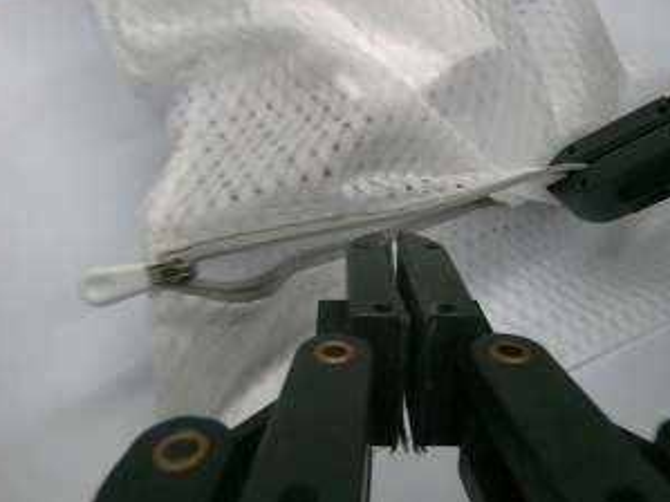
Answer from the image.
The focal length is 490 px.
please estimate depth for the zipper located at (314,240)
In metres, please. 0.133 metres.
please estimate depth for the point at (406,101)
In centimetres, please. 12.6 centimetres.
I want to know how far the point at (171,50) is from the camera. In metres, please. 0.150 metres.
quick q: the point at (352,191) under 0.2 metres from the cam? Yes.
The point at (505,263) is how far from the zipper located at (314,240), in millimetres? 88 millimetres.
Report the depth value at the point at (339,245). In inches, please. 5.3 inches.
